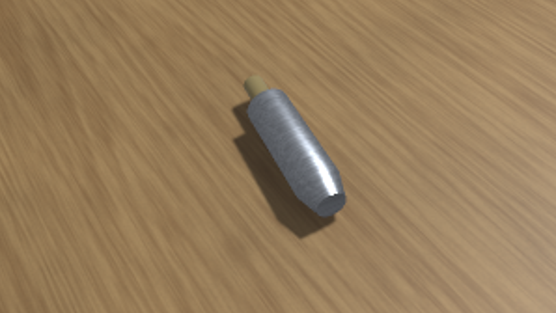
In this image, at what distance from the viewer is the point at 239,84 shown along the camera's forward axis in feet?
0.632

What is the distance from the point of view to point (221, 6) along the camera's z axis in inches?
8.59

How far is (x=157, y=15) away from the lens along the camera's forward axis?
0.220m

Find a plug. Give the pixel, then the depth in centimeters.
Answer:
[295, 148], 15.9 centimeters

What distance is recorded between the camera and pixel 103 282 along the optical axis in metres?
0.155

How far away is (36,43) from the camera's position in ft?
0.717

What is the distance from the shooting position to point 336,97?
0.184m

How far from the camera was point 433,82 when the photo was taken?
0.600ft

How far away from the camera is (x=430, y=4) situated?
8.04 inches
